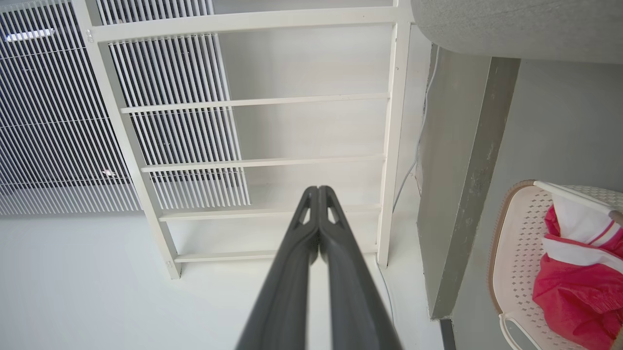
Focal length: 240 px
The straight-line distance between the basket near (x=516, y=243) and pixel (x=553, y=156) is 19.7 centimetres.
By my estimate, pixel (x=82, y=102) is 86.5 centimetres from the camera.
The distance from pixel (x=109, y=179) to pixel (x=493, y=248) is 138.8 centimetres.
Along the camera's viewing axis, the basket near (x=516, y=243) is 44.5 centimetres out.
The camera sees pixel (x=484, y=290) at a depth of 70.3 centimetres.
The real-world distance between pixel (x=484, y=290) and pixel (x=440, y=122) is approximately 53.8 centimetres.
